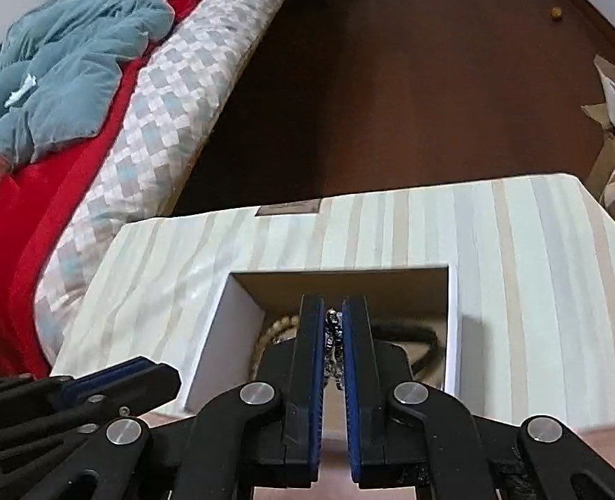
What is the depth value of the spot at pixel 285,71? Around 159.0 cm.
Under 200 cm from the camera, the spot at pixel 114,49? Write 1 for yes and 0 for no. 1
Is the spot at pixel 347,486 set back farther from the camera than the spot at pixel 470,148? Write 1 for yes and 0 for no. 0
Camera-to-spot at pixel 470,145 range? Around 102.2 cm.
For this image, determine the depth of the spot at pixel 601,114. Around 67.9 cm.
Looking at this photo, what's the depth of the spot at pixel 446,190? Around 39.4 cm.
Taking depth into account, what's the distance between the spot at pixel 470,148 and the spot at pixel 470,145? Around 0.9 cm.
